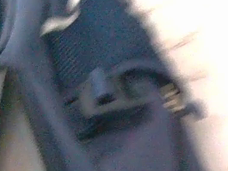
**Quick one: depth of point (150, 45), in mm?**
~254 mm

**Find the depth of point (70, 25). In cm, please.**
~26.0 cm

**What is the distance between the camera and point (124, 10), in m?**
~0.260 m

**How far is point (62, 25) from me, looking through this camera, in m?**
~0.260 m

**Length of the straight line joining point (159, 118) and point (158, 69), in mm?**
~43 mm

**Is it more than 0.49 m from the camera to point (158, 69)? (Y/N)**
N

